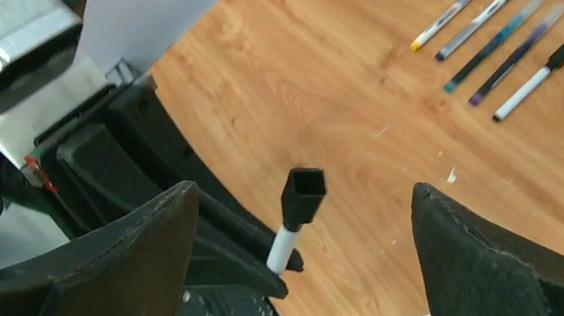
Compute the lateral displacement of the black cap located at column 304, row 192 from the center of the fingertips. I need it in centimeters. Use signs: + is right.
0.5
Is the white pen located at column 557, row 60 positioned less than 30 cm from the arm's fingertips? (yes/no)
No
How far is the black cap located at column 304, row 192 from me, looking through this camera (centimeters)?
16.3
